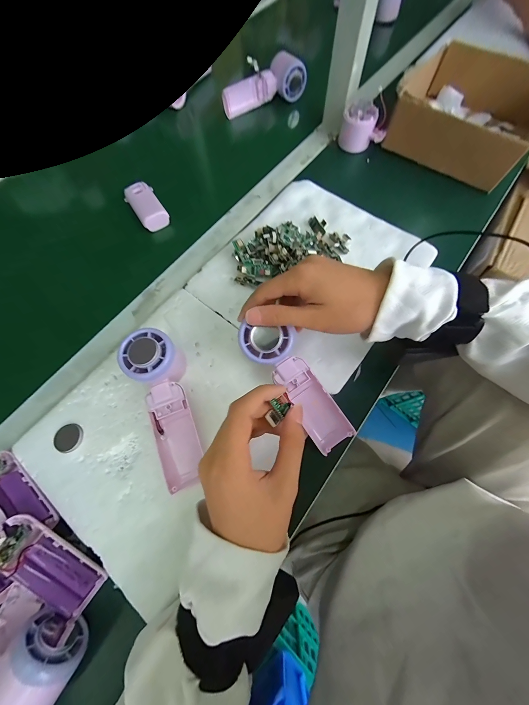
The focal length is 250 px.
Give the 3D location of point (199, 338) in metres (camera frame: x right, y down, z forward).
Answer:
(-0.084, -0.018, 0.325)

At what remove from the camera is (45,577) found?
0.23 m

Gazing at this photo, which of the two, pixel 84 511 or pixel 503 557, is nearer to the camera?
pixel 503 557

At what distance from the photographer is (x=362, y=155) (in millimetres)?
455

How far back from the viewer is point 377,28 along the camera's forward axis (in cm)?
61.3

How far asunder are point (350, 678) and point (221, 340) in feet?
1.06

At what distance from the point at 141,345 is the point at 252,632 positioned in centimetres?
24.6

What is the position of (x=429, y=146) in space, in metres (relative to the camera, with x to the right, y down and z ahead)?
(0.257, -0.322, 0.396)

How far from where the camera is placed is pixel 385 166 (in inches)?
17.94

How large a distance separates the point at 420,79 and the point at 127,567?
860mm

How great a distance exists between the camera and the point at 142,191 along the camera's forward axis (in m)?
0.41

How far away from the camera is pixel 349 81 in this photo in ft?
1.32

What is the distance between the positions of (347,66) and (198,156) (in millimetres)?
511

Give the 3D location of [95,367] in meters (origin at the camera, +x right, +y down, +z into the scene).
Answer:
(-0.214, 0.019, 0.321)

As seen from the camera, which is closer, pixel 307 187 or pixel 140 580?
pixel 140 580

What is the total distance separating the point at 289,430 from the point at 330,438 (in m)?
0.10

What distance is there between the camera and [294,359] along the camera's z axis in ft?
0.90

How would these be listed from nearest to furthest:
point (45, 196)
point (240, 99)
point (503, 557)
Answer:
point (503, 557), point (240, 99), point (45, 196)

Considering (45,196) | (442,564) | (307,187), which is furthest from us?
(45,196)

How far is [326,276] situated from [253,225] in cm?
24.1

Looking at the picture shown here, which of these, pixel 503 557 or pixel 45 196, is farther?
pixel 45 196

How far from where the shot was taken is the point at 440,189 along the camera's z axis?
1.422ft

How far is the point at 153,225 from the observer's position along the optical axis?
0.40m
